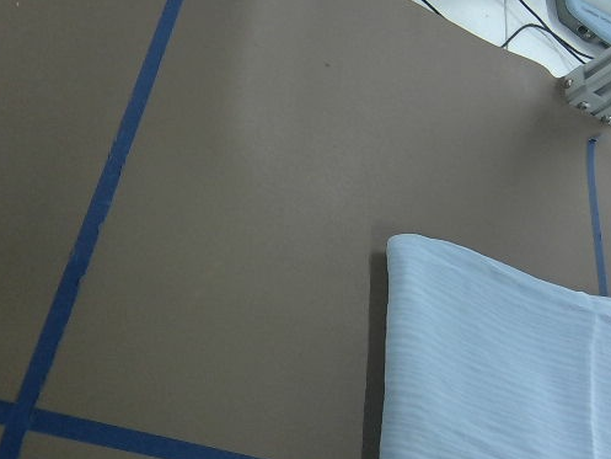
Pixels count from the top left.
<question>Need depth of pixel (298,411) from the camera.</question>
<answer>321 mm</answer>
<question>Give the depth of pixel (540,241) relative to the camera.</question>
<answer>469 mm</answer>
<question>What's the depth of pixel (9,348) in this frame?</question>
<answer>266 mm</answer>
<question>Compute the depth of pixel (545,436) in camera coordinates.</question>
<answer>391 mm</answer>
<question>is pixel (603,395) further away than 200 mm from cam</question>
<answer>yes</answer>
